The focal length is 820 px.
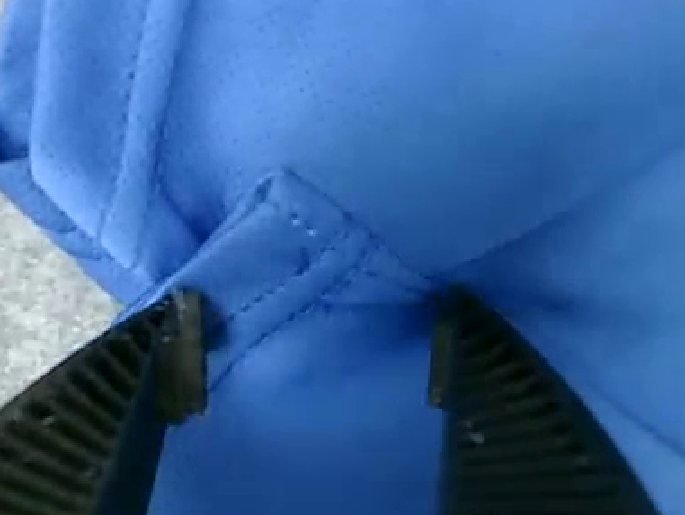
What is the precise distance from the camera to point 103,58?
0.112m

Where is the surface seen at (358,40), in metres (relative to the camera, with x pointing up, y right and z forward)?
(0.030, 0.002, 0.113)

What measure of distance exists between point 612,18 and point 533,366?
0.153 ft

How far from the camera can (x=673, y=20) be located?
112 mm

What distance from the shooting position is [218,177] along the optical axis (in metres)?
0.122

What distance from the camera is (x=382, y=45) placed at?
114 millimetres

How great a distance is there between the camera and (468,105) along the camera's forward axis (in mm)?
117

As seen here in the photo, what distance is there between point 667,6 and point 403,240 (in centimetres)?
4.7

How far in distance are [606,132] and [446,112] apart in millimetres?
22

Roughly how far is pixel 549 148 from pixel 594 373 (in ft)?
0.132

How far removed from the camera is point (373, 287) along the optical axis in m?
0.129

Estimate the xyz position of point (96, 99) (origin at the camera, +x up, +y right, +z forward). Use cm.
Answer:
(2.3, -3.6, 11.5)

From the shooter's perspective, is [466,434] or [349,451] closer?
[466,434]

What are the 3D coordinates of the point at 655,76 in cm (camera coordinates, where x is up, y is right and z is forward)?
(2.4, 4.2, 11.5)

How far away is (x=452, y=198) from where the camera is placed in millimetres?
123

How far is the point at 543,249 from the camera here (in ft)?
0.422

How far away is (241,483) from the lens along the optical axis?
5.41 inches

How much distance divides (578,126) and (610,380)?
0.145 ft

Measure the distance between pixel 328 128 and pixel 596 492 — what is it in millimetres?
57
